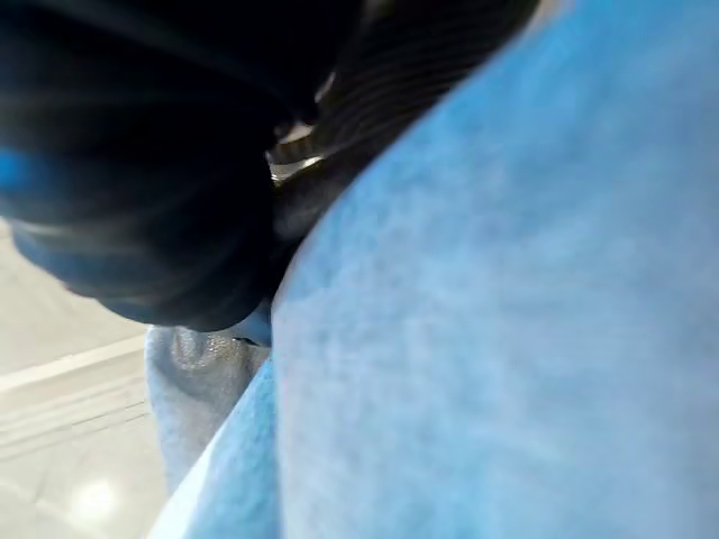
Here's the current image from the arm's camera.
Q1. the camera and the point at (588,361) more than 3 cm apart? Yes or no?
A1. Yes.

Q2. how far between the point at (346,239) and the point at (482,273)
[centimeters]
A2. I get 2.9 cm.

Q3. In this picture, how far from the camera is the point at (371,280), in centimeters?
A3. Approximately 6.7 cm.

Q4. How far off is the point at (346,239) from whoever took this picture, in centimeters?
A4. Around 7.2 cm.

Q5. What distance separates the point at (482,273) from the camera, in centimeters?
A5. Depth: 5.2 cm.

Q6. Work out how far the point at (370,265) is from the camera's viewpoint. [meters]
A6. Its depth is about 0.067 m.

